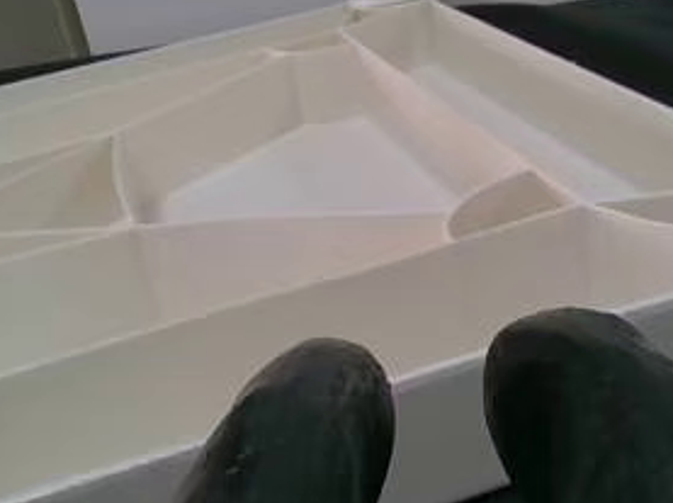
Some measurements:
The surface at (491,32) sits 380 millimeters from the camera.
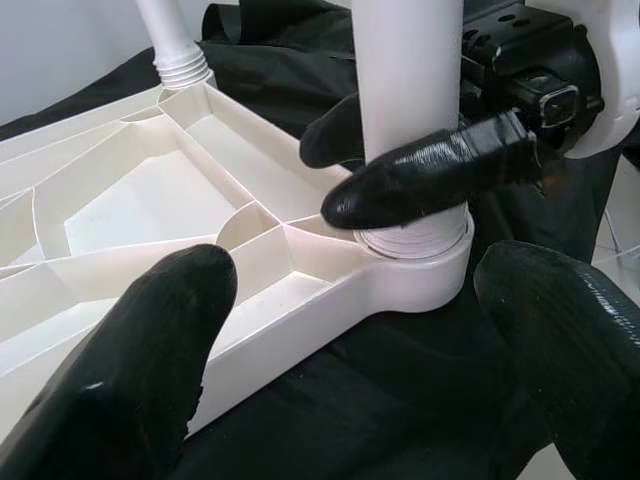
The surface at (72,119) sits 249 millimeters from the camera.
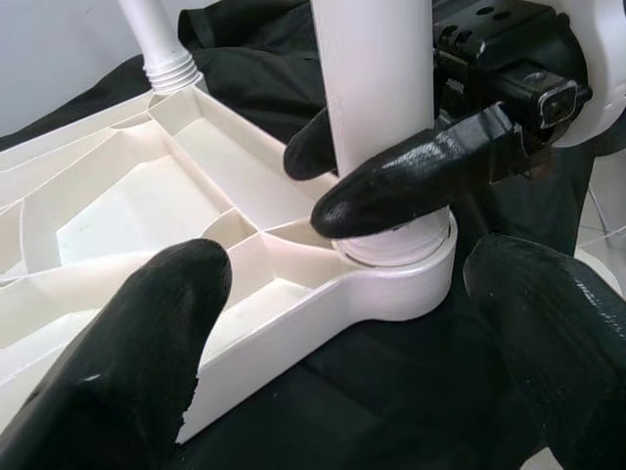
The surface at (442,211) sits 119 millimeters from the camera.
